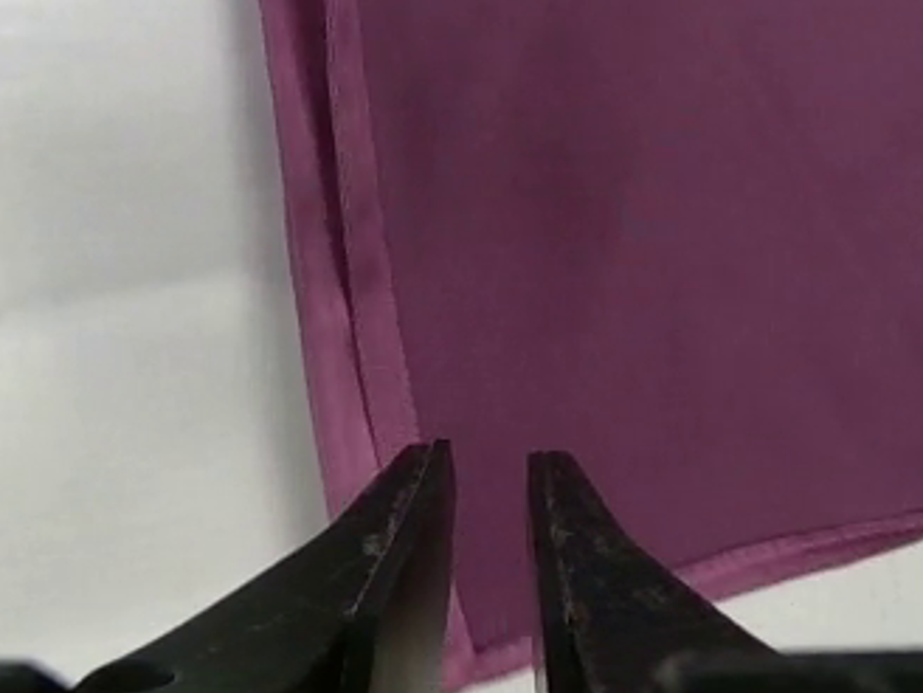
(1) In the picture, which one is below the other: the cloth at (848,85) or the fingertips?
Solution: the fingertips
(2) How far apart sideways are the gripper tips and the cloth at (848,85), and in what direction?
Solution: right 6.3 cm
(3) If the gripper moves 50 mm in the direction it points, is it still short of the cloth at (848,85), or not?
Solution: yes
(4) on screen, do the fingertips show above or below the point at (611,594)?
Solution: above
